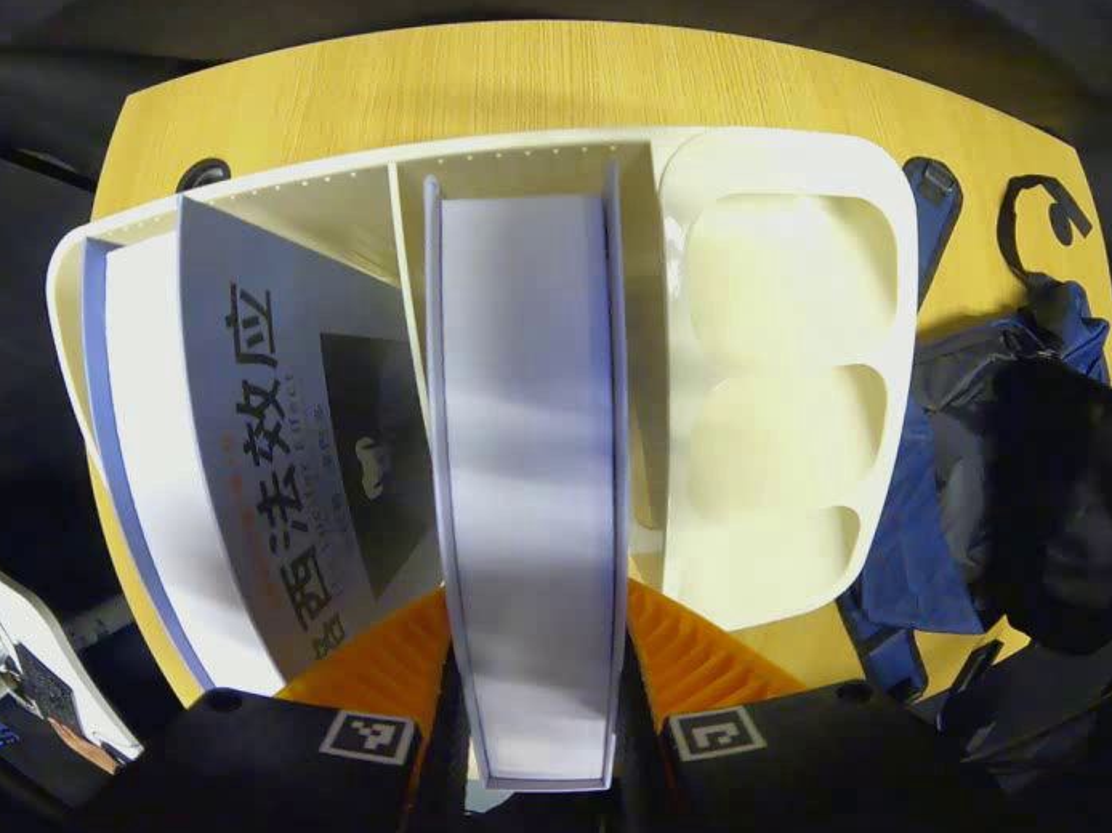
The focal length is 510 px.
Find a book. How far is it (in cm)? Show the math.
Pixel: (531, 462)
Opposite edges: (435, 485), (627, 476)
Span in pixels = √((627 - 435)² + (485 - 476)²) = 192 px
Physical span ≈ 3.9 cm
Distance from the camera = focal length · physical span / span in pixels = 510 · 3.9 / 192 = 10.4 cm
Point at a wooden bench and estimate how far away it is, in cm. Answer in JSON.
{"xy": [551, 77], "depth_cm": 32.1}
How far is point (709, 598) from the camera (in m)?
0.187
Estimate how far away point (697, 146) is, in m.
0.131
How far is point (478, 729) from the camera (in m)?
0.099
